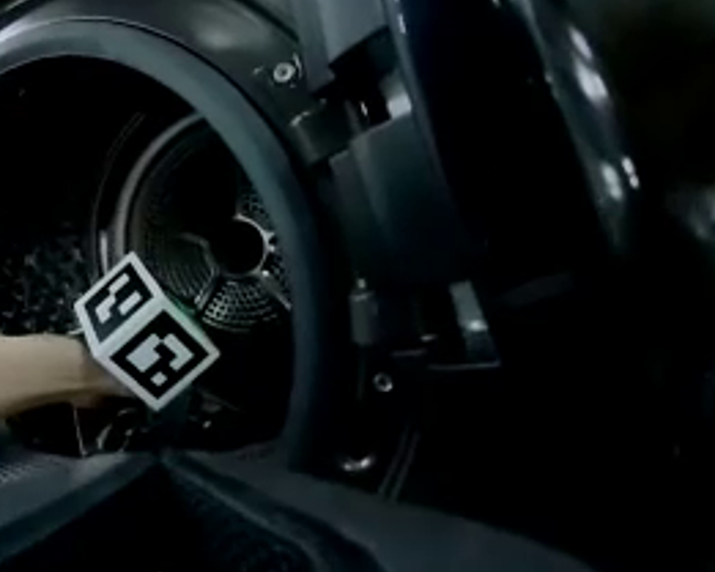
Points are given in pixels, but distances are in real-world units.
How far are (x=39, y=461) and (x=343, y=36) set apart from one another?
393 mm

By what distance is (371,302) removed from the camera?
145mm

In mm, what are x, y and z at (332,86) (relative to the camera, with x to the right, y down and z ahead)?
(-4, -63, 128)

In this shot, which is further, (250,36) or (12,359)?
(12,359)

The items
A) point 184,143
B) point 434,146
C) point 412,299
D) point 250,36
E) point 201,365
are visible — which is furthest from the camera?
point 184,143

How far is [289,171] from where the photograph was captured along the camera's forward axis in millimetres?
177

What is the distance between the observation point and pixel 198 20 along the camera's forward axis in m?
0.165

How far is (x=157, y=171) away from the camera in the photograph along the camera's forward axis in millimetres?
638

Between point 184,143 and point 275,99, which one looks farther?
point 184,143

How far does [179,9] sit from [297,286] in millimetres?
148

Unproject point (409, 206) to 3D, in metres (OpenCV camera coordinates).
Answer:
(0.014, -0.021, 0.116)

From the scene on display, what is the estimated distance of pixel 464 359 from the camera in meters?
0.143

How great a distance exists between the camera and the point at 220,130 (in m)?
0.174

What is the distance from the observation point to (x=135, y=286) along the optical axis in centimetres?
24.4

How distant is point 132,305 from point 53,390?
3.72 inches

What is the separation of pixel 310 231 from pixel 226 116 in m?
0.066

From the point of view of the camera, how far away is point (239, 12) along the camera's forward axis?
16.4cm
